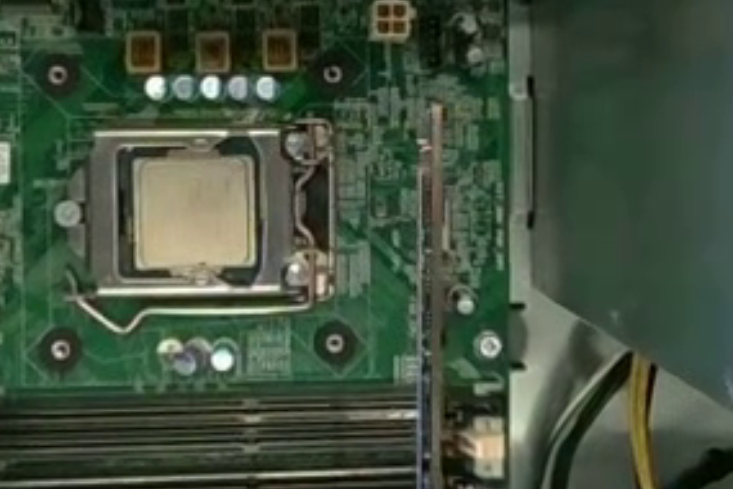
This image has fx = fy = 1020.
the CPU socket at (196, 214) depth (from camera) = 27.5 centimetres
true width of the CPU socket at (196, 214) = 4.5 centimetres
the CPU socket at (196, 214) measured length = 6.7 centimetres
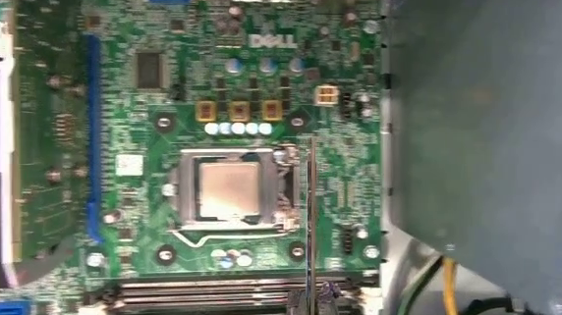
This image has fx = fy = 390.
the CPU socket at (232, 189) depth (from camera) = 21.7 centimetres
